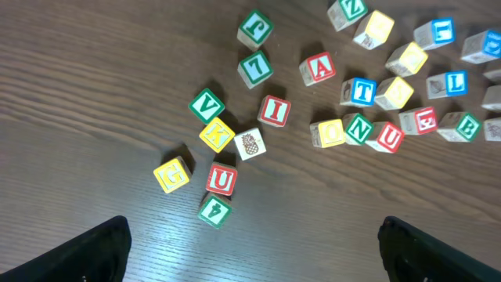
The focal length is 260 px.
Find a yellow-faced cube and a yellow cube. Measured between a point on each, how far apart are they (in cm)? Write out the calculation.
Yellow-faced cube: pixel (216, 134), depth ~ 28.7 cm
Yellow cube: pixel (327, 132), depth ~ 30.5 cm
Offset across the image ~ 13.0 cm
Depth offset = 30.5 - 28.7 = 1.8 cm
Distance = sqrt(offset across the image**2 + depth offset**2) = sqrt(13.0**2 + 1.8**2) = 13.1 cm
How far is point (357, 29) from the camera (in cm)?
33.5
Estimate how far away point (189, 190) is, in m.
0.316
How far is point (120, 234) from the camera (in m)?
0.089
